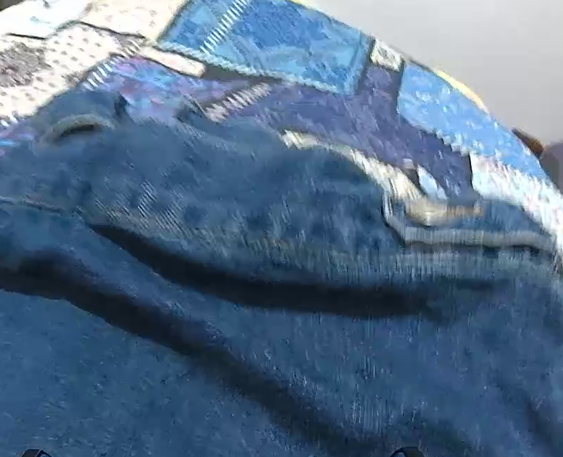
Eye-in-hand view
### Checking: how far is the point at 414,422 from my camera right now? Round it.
12 cm

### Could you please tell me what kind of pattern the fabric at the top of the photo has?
A patchwork pattern

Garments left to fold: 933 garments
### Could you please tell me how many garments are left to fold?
There are 933 garments left to fold.

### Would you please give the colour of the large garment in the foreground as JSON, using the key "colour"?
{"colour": "blue"}

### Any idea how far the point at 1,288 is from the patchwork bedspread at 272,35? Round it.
50 cm

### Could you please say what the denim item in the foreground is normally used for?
Wearing as clothing

